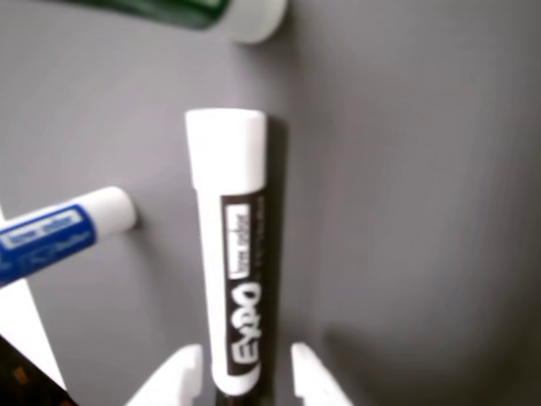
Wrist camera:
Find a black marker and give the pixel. 236,255
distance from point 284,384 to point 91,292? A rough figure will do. around 12 centimetres
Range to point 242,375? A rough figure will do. around 9 centimetres
